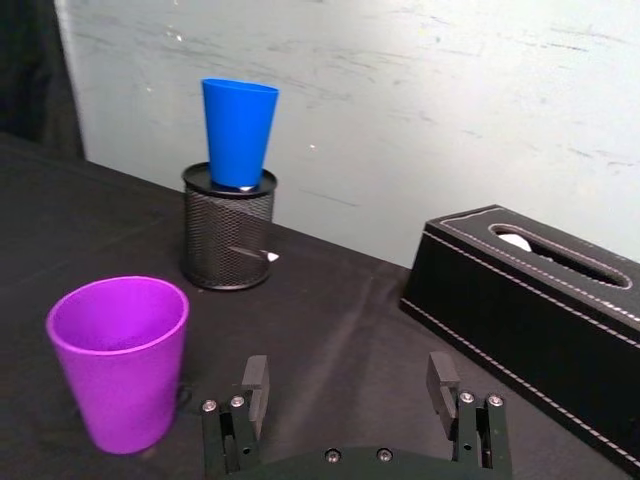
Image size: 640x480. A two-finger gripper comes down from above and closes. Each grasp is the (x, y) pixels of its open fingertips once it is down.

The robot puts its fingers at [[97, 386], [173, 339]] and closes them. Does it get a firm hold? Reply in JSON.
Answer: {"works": false, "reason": "too_narrow"}

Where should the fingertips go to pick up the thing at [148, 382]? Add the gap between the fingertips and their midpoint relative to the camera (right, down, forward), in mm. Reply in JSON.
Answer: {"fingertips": [[28, 367], [207, 336]], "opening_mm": 86, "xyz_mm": [-104, 59, 210]}

